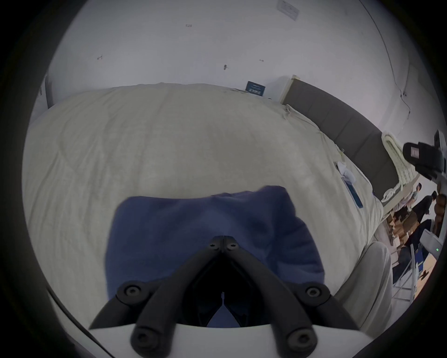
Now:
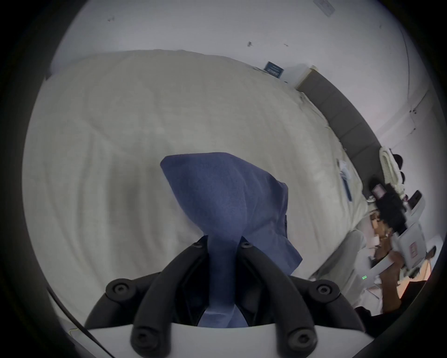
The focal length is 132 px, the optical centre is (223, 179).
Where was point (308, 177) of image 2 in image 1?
[287, 185]
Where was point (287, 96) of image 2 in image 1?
[267, 108]
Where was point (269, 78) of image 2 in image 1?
[250, 97]
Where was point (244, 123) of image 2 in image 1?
[191, 132]
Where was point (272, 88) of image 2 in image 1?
[248, 102]
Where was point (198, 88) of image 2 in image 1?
[153, 109]
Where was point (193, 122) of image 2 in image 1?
[131, 136]
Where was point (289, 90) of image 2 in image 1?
[272, 105]
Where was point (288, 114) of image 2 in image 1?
[262, 122]
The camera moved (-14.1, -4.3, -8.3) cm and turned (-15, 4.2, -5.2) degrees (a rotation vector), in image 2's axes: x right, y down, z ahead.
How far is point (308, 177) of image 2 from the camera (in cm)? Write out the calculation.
In image 1: (287, 185)
Lens distortion: too large to triangulate
Estimated depth: about 36.4 cm
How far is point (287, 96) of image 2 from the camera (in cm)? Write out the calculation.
In image 1: (267, 108)
Lens distortion: too large to triangulate
Estimated depth: about 65.4 cm
